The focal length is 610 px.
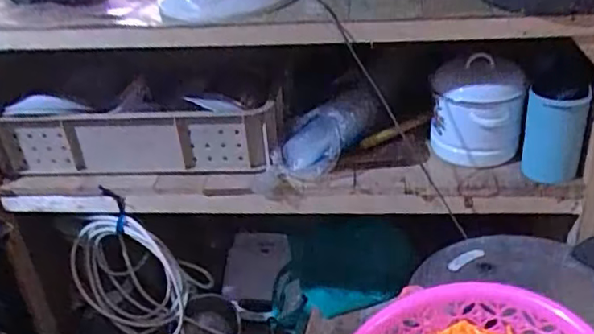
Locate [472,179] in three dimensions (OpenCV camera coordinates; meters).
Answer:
(0.366, 0.025, 1.257)

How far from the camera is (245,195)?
121.7 cm

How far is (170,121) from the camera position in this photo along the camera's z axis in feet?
4.073

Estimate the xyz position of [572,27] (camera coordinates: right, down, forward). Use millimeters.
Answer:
(467, -236, 1024)

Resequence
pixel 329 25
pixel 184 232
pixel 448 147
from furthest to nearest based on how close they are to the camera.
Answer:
1. pixel 184 232
2. pixel 448 147
3. pixel 329 25

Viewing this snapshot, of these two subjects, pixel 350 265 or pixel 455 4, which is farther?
pixel 350 265

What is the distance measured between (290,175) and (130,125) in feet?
1.142

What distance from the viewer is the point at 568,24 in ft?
3.356

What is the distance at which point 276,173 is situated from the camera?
1231 mm

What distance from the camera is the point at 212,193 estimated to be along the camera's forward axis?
48.33 inches

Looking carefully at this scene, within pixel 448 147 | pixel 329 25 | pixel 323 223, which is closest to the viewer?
pixel 329 25

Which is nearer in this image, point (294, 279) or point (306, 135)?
point (306, 135)

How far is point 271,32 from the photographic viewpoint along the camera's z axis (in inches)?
41.45

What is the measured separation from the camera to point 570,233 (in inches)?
50.04

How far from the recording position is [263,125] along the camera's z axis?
3.965 feet

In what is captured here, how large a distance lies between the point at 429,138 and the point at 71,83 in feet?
2.512

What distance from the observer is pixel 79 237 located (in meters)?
1.360

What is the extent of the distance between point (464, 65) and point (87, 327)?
115.7 cm

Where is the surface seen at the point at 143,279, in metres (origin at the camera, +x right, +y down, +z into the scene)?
(-0.354, 0.261, 1.412)

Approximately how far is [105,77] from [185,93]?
203 mm

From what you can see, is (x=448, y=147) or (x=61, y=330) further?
(x=61, y=330)

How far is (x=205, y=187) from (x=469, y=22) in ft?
1.956

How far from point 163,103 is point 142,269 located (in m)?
0.408
